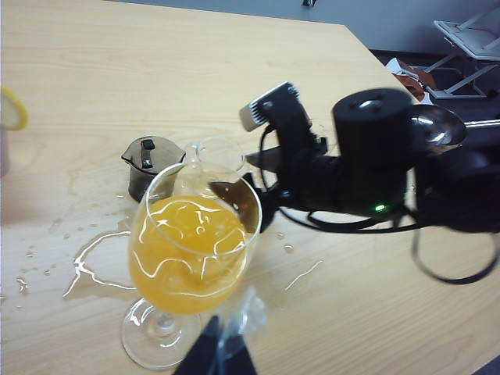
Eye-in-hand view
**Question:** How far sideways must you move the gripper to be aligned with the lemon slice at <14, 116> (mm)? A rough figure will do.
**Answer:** 212 left

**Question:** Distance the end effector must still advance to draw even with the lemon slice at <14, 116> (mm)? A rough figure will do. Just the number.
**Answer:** 246

